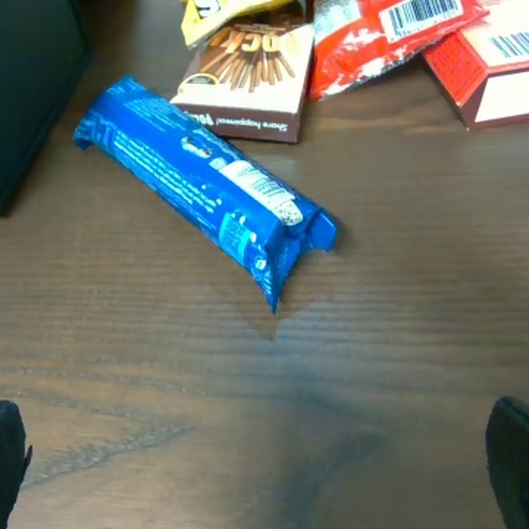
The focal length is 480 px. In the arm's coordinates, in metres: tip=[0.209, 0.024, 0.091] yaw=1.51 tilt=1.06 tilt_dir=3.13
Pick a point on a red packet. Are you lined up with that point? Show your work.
Red packet: at (372, 31)
Where the gripper would land if it went straight down: (275, 518)
Offset right in the picture ~ 0.070 m
Offset up in the picture ~ 0.257 m
Picture right, in the arm's axes = (cos(yaw), sin(yaw)) = (cos(1.51), sin(1.51)) = (0.061, 0.998)
Picture up, in the arm's axes = (-sin(yaw), cos(yaw)) = (-0.998, 0.061)
Move = offset right * picture right + offset up * picture up = 0.070 * (0.061, 0.998) + 0.257 * (-0.998, 0.061) = (-0.252, 0.086) m
New position = tip + move = (0.209, 0.024) + (-0.252, 0.086) = (-0.043, 0.110) m
Distance to move = sqrt((-0.252)**2 + 0.086**2) = 0.266 m
Lined up (within 0.02 m)? 0.266 >= 0.02, so no
